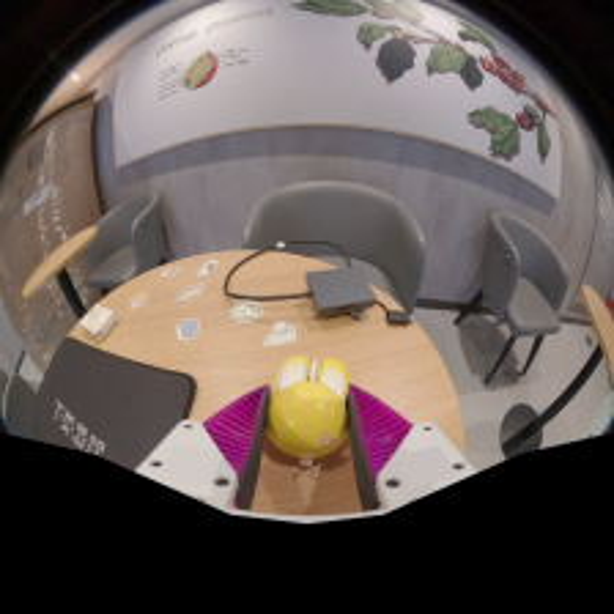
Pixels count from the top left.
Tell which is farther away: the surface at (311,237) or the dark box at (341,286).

Looks like the surface at (311,237).

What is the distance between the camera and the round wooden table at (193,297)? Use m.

The round wooden table at (193,297) sits about 0.312 meters away.

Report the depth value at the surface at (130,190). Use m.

Approximately 1.216 meters.

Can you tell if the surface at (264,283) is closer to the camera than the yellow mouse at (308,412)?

No

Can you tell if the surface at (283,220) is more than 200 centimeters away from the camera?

No

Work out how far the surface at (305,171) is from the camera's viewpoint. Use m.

The depth is 1.077 meters.

